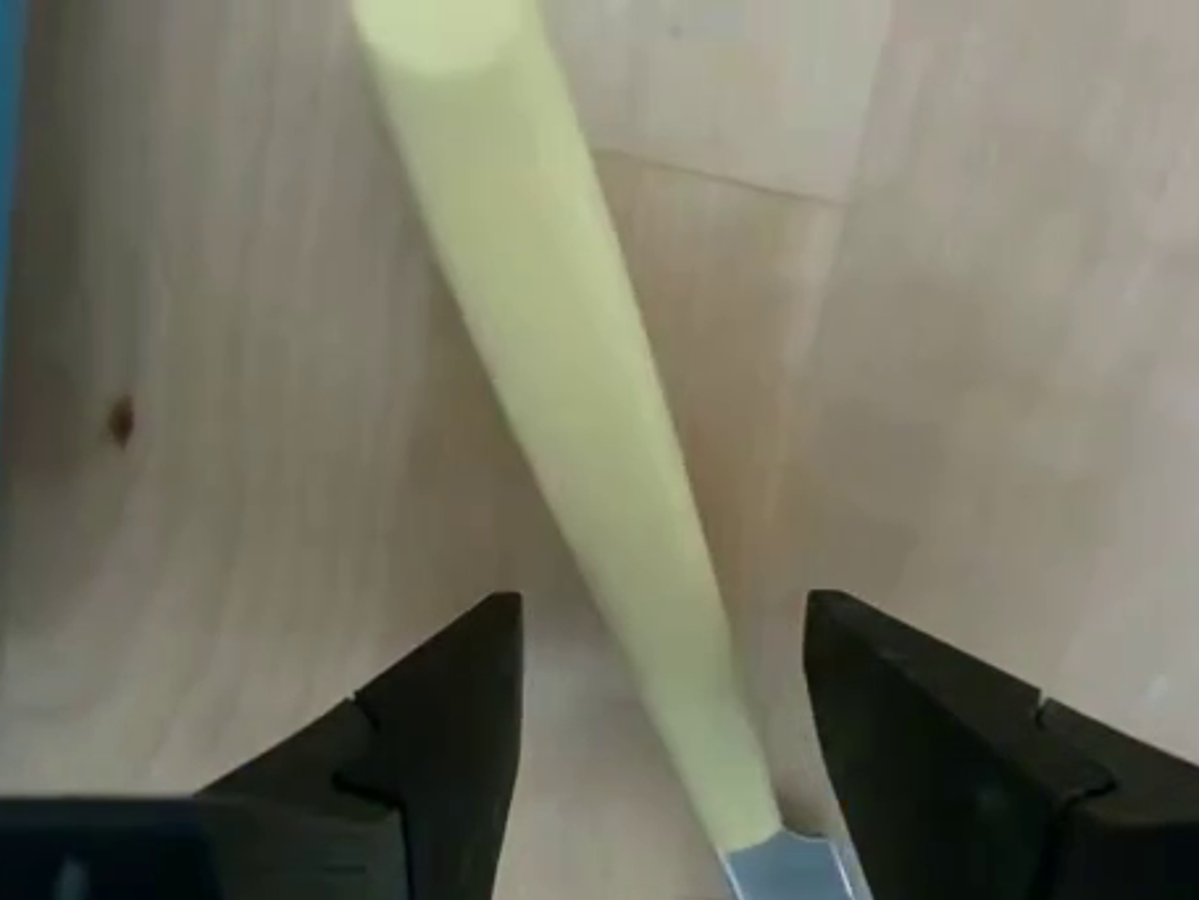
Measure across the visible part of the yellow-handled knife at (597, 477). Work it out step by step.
Actual span ≈ 1.8 cm
Edge pixels: (545, 497), (680, 447)
Span in pixels = √((680 − 545)² + (497 − 447)²) = 144 px
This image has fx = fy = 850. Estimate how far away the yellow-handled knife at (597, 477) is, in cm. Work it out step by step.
Distance from the camera = focal length × actual span ÷ span in pixels = 850 × 1.8 ÷ 144 = 10.6 cm
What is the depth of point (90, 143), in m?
0.096
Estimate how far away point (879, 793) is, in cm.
8.4
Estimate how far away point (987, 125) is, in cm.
10.4
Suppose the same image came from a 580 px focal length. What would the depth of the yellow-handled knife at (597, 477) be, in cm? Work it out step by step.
Distance from the camera = focal length × actual span ÷ span in pixels = 580 × 1.8 ÷ 144 = 7.2 cm
